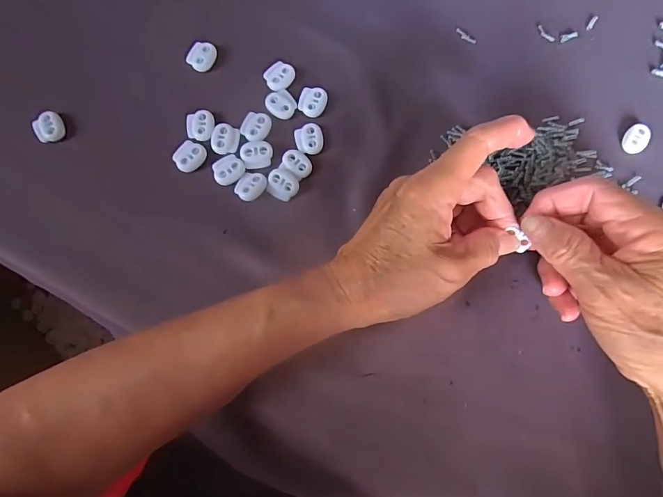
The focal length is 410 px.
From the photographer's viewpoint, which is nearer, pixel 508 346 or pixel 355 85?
pixel 508 346

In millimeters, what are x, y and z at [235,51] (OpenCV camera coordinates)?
(-72, -148, 304)

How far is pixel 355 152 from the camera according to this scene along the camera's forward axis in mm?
286

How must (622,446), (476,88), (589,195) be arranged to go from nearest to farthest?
(589,195) → (622,446) → (476,88)

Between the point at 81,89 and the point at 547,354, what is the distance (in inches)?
14.47

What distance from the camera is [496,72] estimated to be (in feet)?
0.986

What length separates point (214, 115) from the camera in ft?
0.957

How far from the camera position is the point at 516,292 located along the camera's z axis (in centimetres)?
27.4

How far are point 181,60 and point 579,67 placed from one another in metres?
0.296

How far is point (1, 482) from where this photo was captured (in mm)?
194

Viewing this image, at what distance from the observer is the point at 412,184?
0.711 ft

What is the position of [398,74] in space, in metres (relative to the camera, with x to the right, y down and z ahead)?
(0.050, -0.128, 0.300)

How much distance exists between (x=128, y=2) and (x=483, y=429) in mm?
391

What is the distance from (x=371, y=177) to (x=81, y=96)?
0.213m

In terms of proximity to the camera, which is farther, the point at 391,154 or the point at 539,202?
the point at 391,154

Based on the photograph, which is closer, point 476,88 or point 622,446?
point 622,446

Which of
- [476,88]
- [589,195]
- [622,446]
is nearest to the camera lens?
[589,195]

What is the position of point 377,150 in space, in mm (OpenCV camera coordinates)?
(33, -69, 286)

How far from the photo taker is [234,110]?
0.957 ft

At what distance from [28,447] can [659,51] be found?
1.573ft

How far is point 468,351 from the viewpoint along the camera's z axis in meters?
0.265

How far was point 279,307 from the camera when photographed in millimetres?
218

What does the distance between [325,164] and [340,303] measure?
0.112 metres
